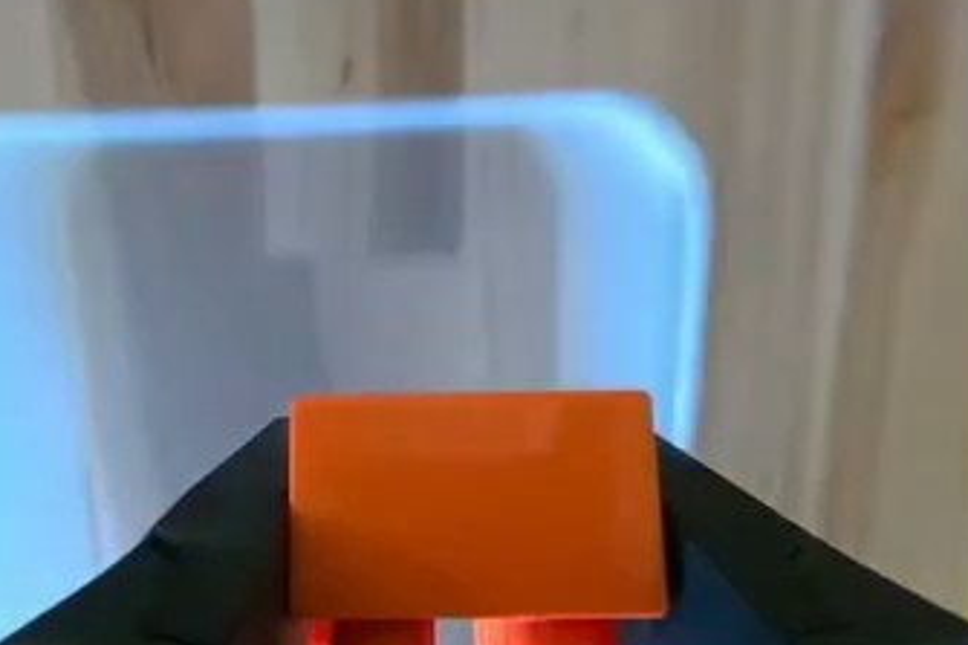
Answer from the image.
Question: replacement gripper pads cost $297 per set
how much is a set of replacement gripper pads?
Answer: a set costs $297.

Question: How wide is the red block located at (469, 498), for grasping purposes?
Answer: 0.7 inches

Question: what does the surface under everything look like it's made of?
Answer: it looks like wood, with visible grain and planks in different shades.

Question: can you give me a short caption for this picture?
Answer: a gripper holds a bright block above a clear container on a wooden surface.

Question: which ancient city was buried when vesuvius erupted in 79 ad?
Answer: pompeii

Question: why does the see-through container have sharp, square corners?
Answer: it doesn't, the corner you can see is rounded.

